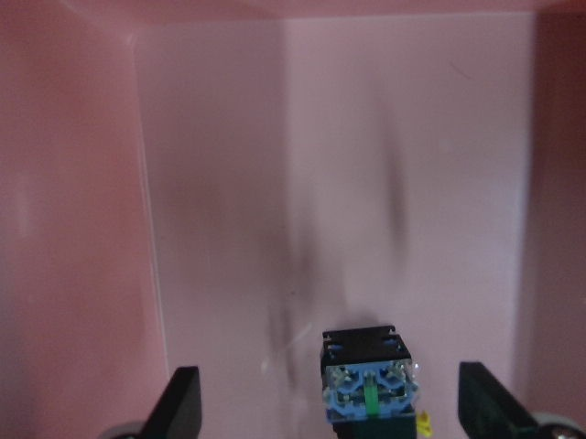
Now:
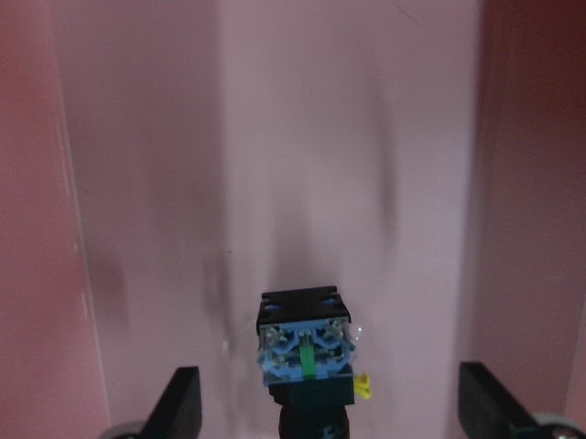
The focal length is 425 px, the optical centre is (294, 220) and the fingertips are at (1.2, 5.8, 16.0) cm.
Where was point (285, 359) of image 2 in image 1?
[349, 398]
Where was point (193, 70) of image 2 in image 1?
[262, 127]
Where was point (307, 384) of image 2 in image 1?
[371, 423]
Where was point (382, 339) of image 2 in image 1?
[439, 377]
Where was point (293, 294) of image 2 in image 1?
[353, 334]
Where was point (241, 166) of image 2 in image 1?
[304, 214]
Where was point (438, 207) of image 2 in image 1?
[493, 250]
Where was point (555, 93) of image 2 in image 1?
out of view
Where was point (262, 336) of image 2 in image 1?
[328, 375]
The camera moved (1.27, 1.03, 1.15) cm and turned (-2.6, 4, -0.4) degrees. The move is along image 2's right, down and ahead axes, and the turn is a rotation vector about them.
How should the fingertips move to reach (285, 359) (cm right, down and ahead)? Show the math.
In image 1: (349, 398)
Lens distortion: small
Corrected for the turn = (349, 398) rotated by (2.6, -4, 0.4) degrees = (317, 375)
Disparity in x = 317 - 285 = 32 px
Pixels from centre = 317 - 294 = 23 px
Depth = (focal length × move right - pixels from centre × move ahead) / disparity = (425 × 1.27 - 23 × 1.15) / 32 = (539.75 - 26.45) / 32 = 513.3 / 32 = 16.0 cm
Right of the camera = (x - centre x) × depth / focal length = (285 - 294) × 16.0 / 425 = -0.3 cm
Down from the camera = (y - centre y) × depth / focal length = (359 - 220) × 16.0 / 425 = 5.2 cm
Offset = (right, down, depth) - fingertips = (-0.3, 5.2, 16.0) - (1.2, 5.8, 16.0) = (-1.5, -0.6, 0.0) cm
Is that point where the fingertips would close? yes
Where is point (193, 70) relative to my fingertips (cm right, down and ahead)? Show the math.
In image 1: (262, 127)
Lens distortion: small
Corrected for the turn = (262, 127) rotated by (2.6, -4, 0.4) degrees = (232, 105)
Disparity in x = 232 - 193 = 39 px
Pixels from centre = 232 - 294 = -62 px
Depth = (focal length × move right - pixels from centre × move ahead) / disparity = (425 × 1.27 - (-62) × 1.15) / 39 = (539.75 - (-71.3)) / 39 = 611.05 / 39 = 15.7 cm
Right of the camera = (x - centre x) × depth / focal length = (193 - 294) × 15.7 / 425 = -3.7 cm
Down from the camera = (y - centre y) × depth / focal length = (70 - 220) × 15.7 / 425 = -5.5 cm
Offset = (right, down, depth) - fingertips = (-3.7, -5.5, 15.7) - (1.2, 5.8, 16.0) = (-4.9, -11.3, -0.3) cm
Is that point where the fingertips would close? no
